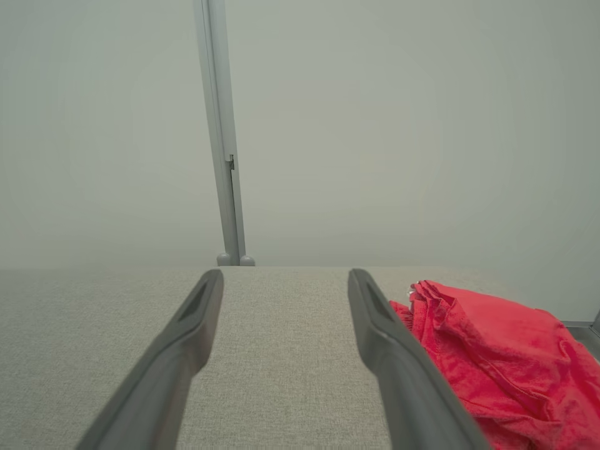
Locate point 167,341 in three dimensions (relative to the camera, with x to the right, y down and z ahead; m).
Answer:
(-0.033, 0.029, 0.073)

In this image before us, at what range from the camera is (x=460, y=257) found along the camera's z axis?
0.808 meters

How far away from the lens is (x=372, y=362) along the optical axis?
8.1 cm

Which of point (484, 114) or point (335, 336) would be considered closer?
point (335, 336)

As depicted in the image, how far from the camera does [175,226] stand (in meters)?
0.812

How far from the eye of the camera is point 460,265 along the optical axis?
81.4 cm

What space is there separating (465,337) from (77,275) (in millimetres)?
556

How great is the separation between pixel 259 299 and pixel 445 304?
0.770ft

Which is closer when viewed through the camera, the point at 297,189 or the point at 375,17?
the point at 375,17

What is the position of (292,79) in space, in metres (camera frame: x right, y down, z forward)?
(-0.020, -0.304, 0.669)

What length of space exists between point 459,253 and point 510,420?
64.8 cm

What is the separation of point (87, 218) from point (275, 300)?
0.685 meters

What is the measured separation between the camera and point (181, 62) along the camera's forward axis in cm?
67.0

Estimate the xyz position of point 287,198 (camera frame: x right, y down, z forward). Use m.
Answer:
(-0.035, -0.065, 0.764)

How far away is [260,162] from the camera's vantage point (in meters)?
0.734

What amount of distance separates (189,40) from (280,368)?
67.5 centimetres

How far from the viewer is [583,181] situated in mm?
725

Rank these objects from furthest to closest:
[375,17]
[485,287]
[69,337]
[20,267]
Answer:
[20,267]
[375,17]
[485,287]
[69,337]

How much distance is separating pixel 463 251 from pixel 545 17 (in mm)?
499

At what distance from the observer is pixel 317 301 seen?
0.410 m

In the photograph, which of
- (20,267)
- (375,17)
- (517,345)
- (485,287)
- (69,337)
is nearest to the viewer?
(517,345)

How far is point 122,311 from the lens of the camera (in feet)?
1.236

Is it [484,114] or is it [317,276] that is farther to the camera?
[484,114]
